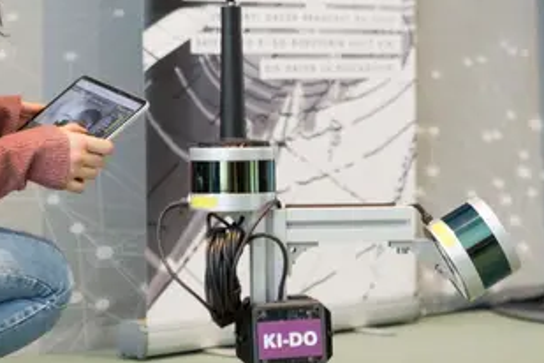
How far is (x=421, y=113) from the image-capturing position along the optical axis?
12.3ft

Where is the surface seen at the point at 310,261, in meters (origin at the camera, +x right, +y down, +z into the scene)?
(0.10, 0.20, 3.36)

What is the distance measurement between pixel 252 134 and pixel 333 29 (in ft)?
1.16

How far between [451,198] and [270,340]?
2309mm

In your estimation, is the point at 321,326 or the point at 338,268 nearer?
the point at 321,326

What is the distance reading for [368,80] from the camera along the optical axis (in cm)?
346

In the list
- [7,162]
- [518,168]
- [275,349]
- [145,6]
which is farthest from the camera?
[518,168]

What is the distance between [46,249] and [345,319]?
153 cm

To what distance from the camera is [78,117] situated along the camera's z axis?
2045 mm

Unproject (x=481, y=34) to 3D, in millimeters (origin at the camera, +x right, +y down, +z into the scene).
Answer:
(593, -418, 3852)

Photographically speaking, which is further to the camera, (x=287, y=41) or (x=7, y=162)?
(x=287, y=41)

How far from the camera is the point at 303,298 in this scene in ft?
5.21

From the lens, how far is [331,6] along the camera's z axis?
133 inches

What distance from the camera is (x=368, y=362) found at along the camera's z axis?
295 centimetres

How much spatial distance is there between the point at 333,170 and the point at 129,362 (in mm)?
774

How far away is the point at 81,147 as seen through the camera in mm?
1870

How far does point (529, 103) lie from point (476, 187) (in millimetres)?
314

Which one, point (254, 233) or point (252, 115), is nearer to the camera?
point (254, 233)

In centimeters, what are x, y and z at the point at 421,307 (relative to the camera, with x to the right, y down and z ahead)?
(40, 34, 364)

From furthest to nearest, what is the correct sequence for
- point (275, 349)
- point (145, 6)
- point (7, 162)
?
1. point (145, 6)
2. point (7, 162)
3. point (275, 349)

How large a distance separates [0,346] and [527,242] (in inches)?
90.8

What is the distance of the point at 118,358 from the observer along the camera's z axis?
9.87 ft

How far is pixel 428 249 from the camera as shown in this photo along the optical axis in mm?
1618
